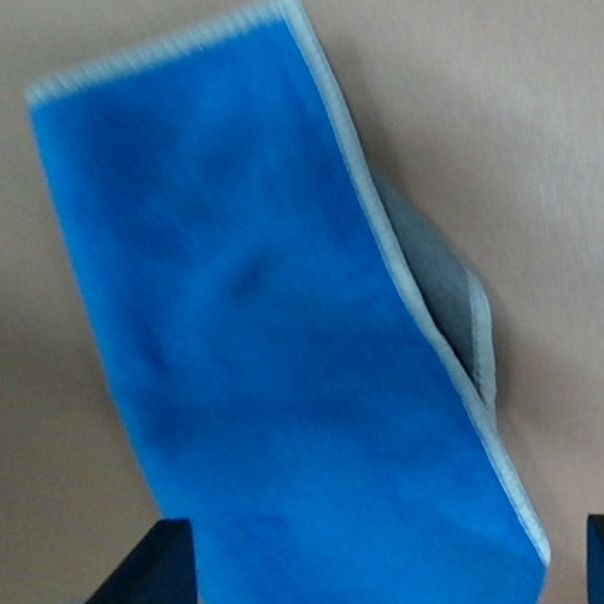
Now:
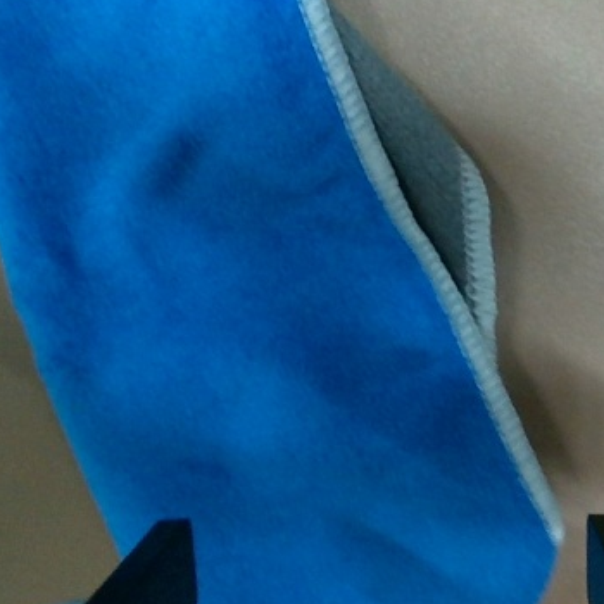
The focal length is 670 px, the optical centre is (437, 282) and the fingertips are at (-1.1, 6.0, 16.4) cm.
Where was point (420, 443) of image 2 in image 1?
[443, 494]
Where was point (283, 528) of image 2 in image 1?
[330, 564]
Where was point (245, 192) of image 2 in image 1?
[302, 305]
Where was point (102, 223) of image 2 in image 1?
[185, 330]
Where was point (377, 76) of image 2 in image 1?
[405, 220]
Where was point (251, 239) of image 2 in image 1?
[304, 339]
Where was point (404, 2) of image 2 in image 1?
[425, 162]
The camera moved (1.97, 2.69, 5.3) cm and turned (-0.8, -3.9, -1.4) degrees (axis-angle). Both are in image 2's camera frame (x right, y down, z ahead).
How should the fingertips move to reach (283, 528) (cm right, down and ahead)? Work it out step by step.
Match in image 1: (330, 564)
Lens distortion: small
With the camera's turn undone = (330, 564) rotated by (0.8, 3.9, 1.4) degrees = (370, 549)
Shift in x = 370 - 283 = 87 px
Pixels from centre = 370 - 437 = -67 px
Depth = (focal length * move right - pixels from centre * move ahead) / shift = (670 * 1.97 - (-67) * 5.3) / 87 = (1319.9 - (-355.1)) / 87 = 1675 / 87 = 19.3 cm
Right of the camera = (x - centre x) * depth / focal length = (283 - 437) * 19.3 / 670 = -4.4 cm
Down from the camera = (y - centre y) * depth / focal length = (528 - 282) * 19.3 / 670 = 7.1 cm
From the fingertips = (right, down, depth) - fingertips = (-4.4, 7.1, 19.3) - (-1.1, 6.0, 16.4) = (-3.3, 1.1, 2.9) cm
Between the fingers? no
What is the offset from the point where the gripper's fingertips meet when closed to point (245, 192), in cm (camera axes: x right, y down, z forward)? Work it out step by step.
Match in image 1: (302, 305)
Lens distortion: small
With the camera's turn undone = (302, 305) rotated by (0.8, 3.9, 1.4) degrees = (349, 293)
Shift in x = 349 - 245 = 104 px
Pixels from centre = 349 - 437 = -88 px
Depth = (focal length * move right - pixels from centre * move ahead) / shift = (670 * 1.97 - (-88) * 5.3) / 104 = (1319.9 - (-466.4)) / 104 = 1786.3 / 104 = 17.2 cm
Right of the camera = (x - centre x) * depth / focal length = (245 - 437) * 17.2 / 670 = -4.9 cm
Down from the camera = (y - centre y) * depth / focal length = (192 - 282) * 17.2 / 670 = -2.3 cm
From the fingertips = (right, down, depth) - fingertips = (-4.9, -2.3, 17.2) - (-1.1, 6.0, 16.4) = (-3.8, -8.3, 0.8) cm
Between the fingers? no
